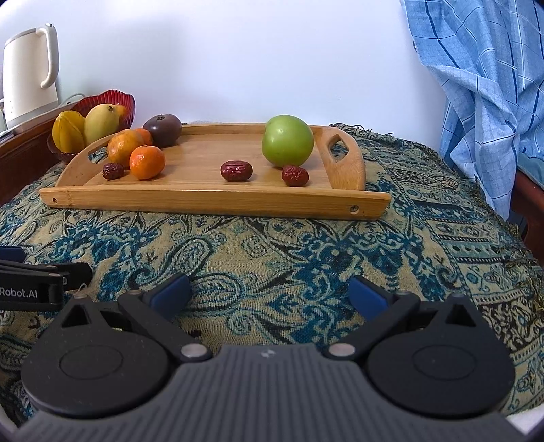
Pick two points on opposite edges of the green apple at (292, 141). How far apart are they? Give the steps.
Physical size ≈ 5.4 cm
Endpoints: (262, 141), (313, 141)
Size in pixels = 313 − 262 = 51 px
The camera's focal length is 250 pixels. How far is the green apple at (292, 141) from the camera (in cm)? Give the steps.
Distance from the camera = focal length × physical size ÷ size in pixels = 250 × 5.4 ÷ 51 = 26.5 cm
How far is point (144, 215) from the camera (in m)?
0.21
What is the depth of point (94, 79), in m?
0.55
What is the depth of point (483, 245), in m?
0.19
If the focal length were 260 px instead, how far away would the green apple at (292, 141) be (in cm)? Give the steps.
Distance from the camera = focal length × physical size ÷ size in pixels = 260 × 5.4 ÷ 51 = 27.5 cm
